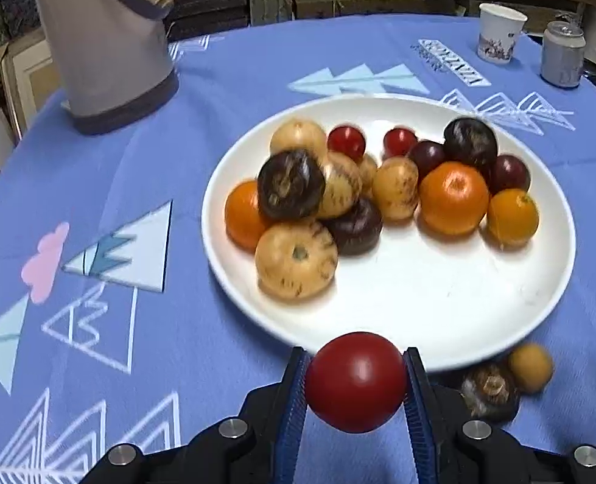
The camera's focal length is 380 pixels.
Is the point at (259, 57) nearer the camera than the point at (384, 247), or is it the reverse?
Answer:
The point at (384, 247)
How much further away from here is the point at (344, 14) than the point at (79, 101)? No need to be exact. Don't use digits.
Answer:
Eighty-one centimetres
So how far away from us is the point at (219, 333) in this picture? No need to be exact. Don't use digits.
Answer:
Twenty-two centimetres
I need to know if the point at (128, 276) is closer than 64 centimetres to the camera.
Answer:
Yes
How far is the point at (534, 291) from me, looking through this camera? No need to be exact. Don't use digits.
Answer:
Nineteen centimetres
